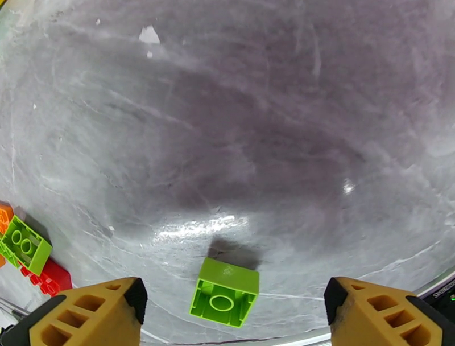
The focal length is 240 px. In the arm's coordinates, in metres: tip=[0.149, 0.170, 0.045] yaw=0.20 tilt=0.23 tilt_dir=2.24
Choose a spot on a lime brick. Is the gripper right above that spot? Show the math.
Lime brick: pixel (223, 292)
Spot straight below the gripper: (244, 246)
Offset right in the image ≈ -0.009 m
Offset up in the image ≈ -0.016 m
Image right, in the arm's axes = (cos(yaw), sin(yaw)) = (cos(0.20), sin(0.20)) = (0.980, 0.199)
Image up, in the arm's axes = (-sin(yaw), cos(yaw)) = (-0.199, 0.980)
Move = offset right * image right + offset up * image up = -0.009 * (0.980, 0.199) + (-0.016) * (-0.199, 0.980) = (-0.006, -0.017) m
New position = tip + move = (0.149, 0.170) + (-0.006, -0.017) = (0.143, 0.153) m
Length of the move = sqrt((-0.006)^2 + (-0.017)^2) = 0.018 m
Lined up (within 0.02 m)? 0.018 < 0.02, so yes
